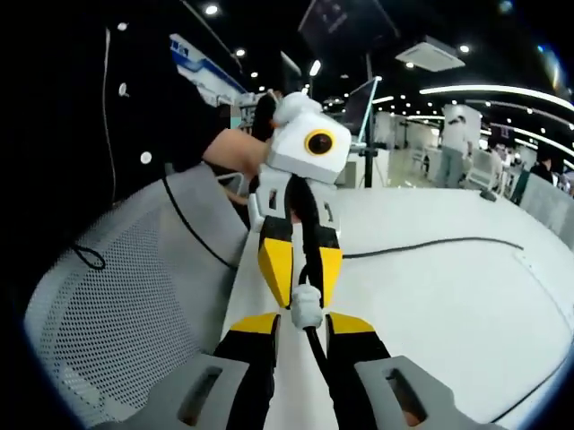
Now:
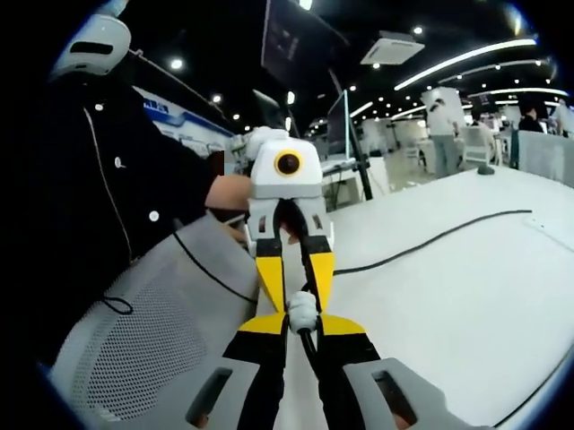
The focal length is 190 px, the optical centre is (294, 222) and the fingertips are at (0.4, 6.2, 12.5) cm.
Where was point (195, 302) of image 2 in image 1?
[173, 259]
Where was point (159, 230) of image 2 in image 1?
[148, 173]
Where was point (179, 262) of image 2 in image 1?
[163, 210]
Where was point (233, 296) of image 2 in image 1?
[214, 260]
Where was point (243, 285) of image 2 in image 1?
[225, 248]
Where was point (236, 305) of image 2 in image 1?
[215, 270]
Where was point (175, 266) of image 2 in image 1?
[158, 215]
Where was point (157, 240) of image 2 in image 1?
[144, 183]
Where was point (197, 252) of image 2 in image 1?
[184, 204]
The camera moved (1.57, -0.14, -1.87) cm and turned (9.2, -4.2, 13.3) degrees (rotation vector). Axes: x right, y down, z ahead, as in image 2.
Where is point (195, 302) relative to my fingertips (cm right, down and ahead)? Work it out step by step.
Match in image 1: (173, 259)
Lens distortion: too large to triangulate
Depth ≈ 21.4 cm
Right of the camera ≈ -13.3 cm
Down from the camera ≈ 10.7 cm
Offset = (right, down, depth) - fingertips = (-13.3, 10.7, 21.4) - (0.4, 6.2, 12.5) = (-13.7, 4.5, 8.9) cm
Between the fingers? no
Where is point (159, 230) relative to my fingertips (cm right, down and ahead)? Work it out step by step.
Match in image 1: (148, 173)
Lens distortion: too large to triangulate
Depth ≈ 23.8 cm
Right of the camera ≈ -20.7 cm
Down from the camera ≈ 1.3 cm
Offset = (right, down, depth) - fingertips = (-20.7, 1.3, 23.8) - (0.4, 6.2, 12.5) = (-21.1, -4.9, 11.3) cm
Between the fingers? no
